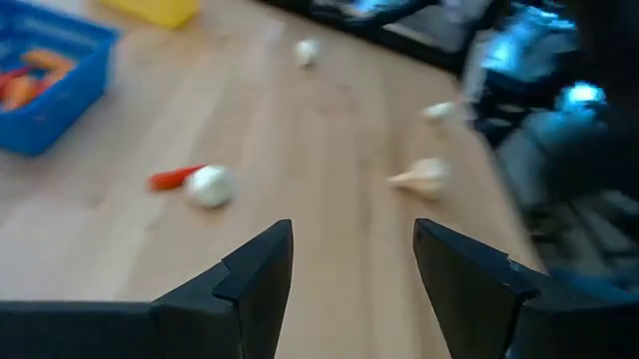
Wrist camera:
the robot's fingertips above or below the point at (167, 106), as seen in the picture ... below
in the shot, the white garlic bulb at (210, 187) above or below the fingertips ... above
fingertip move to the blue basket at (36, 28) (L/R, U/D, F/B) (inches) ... 11.7 to the left, then 3.6 up, then 10.1 forward
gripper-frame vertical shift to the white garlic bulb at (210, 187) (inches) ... 1.7 down
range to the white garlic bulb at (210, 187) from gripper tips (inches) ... 8.0
